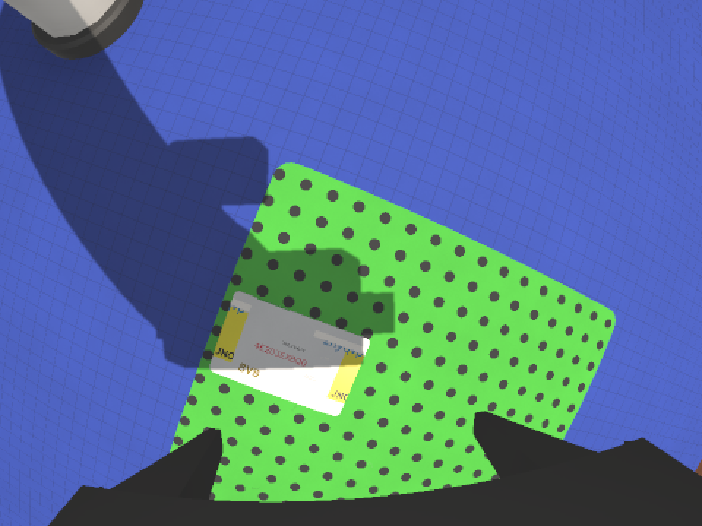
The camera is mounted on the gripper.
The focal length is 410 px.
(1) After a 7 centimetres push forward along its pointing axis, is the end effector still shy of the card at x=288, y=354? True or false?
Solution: True.
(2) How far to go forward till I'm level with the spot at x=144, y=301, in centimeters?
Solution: 11.4 centimetres.
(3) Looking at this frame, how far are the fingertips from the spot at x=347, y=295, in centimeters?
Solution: 11.6 centimetres.
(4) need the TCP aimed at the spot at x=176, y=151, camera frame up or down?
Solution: Up.
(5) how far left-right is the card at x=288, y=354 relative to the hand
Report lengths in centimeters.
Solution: Left: 2.7 centimetres.
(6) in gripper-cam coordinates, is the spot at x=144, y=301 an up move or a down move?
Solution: Up.
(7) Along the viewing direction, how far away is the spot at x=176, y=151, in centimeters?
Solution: 23.4 centimetres.
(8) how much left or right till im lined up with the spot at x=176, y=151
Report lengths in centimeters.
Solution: Left: 9.7 centimetres.
